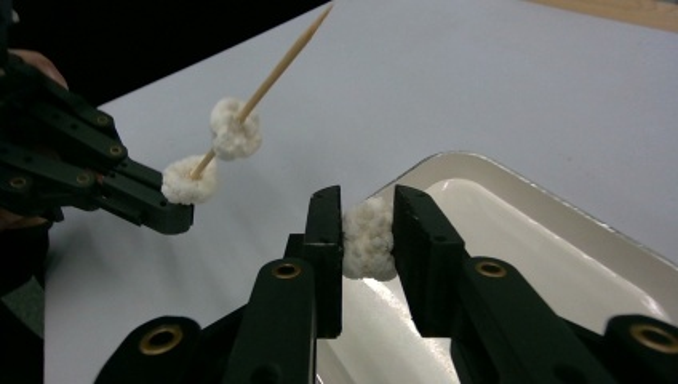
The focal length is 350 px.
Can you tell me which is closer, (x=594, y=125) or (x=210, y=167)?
(x=210, y=167)

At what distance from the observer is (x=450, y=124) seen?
0.263m

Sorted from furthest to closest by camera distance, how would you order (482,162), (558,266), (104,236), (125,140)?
(125,140)
(104,236)
(482,162)
(558,266)

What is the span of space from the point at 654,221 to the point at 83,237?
1.204 feet

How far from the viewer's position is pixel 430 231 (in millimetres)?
76

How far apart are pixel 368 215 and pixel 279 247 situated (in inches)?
5.35

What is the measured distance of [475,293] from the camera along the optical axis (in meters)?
0.063

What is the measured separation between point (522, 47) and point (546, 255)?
21.8cm

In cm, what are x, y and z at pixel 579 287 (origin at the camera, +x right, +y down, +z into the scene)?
(11.5, 4.6, 16.5)

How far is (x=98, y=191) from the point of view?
0.160 metres

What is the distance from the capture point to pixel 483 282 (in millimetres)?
65

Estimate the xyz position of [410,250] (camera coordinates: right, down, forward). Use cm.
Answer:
(1.7, 1.4, 8.3)

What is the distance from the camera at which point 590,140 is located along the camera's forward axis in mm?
225

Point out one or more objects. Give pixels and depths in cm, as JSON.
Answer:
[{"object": "little higher", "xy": [235, 127], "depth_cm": 12.5}, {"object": "shallow white tray", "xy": [509, 175], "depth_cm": 19.8}]

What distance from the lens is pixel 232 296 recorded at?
0.203 meters

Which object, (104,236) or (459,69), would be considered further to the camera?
(459,69)

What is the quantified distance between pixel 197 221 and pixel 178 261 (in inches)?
1.28

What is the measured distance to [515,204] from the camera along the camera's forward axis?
0.199 meters
